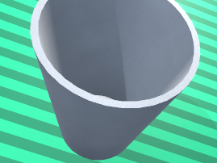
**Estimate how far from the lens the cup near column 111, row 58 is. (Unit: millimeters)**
Its depth is about 195 mm.

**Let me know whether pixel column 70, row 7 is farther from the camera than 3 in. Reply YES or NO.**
YES.

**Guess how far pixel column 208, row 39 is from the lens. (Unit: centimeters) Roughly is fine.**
Maybe 28 cm.

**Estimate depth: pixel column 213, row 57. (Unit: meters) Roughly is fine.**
Approximately 0.27 m.

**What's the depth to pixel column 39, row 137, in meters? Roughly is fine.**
0.21 m or so.

